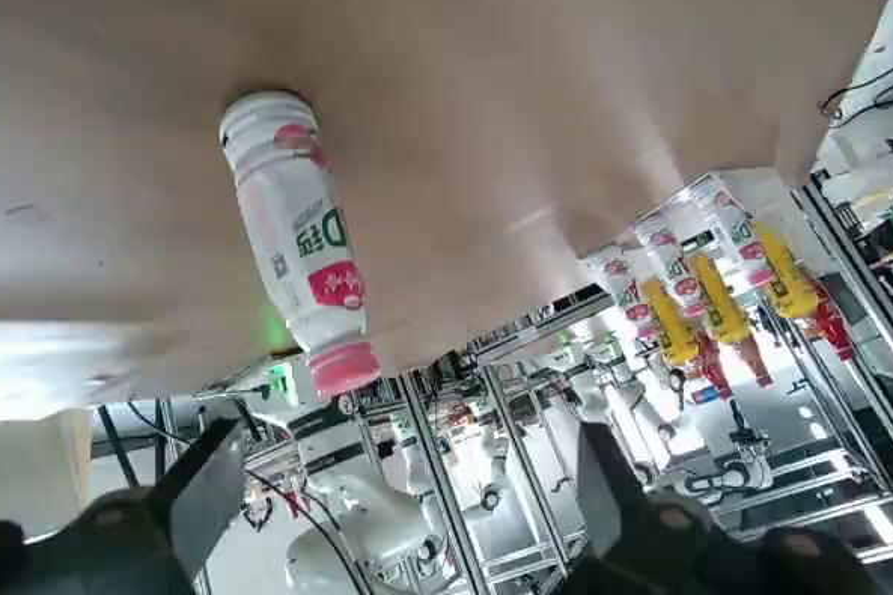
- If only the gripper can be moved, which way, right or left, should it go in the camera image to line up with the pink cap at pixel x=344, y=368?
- left
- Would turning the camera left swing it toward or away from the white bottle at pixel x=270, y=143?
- toward
